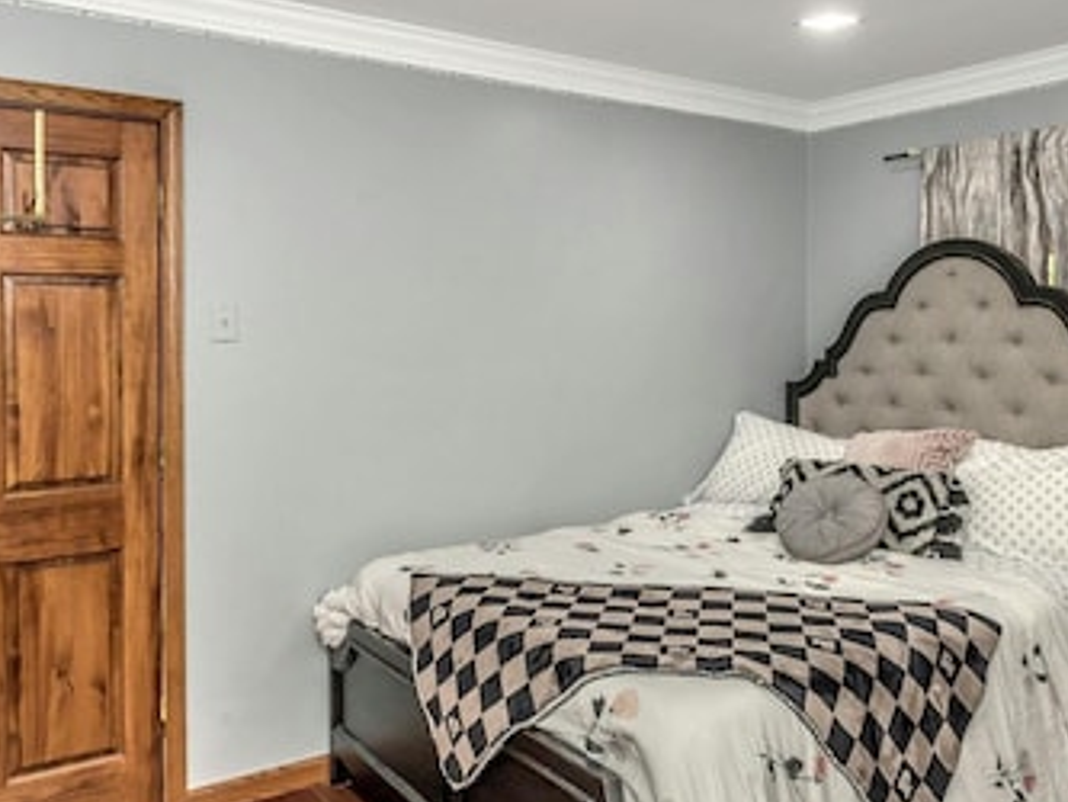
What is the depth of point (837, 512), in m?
3.240
